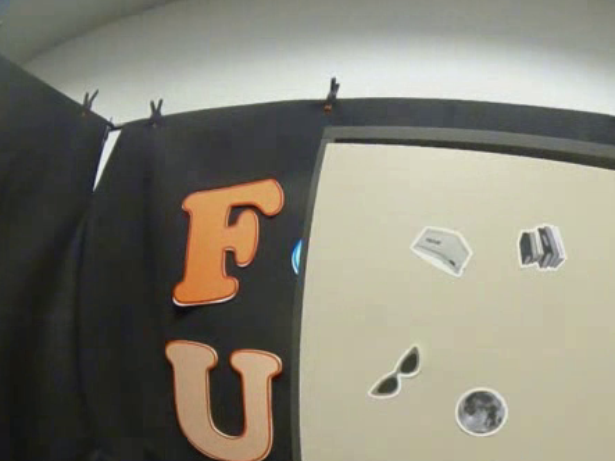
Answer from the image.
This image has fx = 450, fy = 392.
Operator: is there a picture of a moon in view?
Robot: Yes, there is
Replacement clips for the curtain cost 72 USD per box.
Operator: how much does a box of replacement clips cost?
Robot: 72 USD
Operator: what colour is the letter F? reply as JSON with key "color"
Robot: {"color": "orange"}
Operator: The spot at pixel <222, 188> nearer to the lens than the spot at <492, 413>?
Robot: No.
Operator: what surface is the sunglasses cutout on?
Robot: It's on a flat beige panel with a dark grey edge.
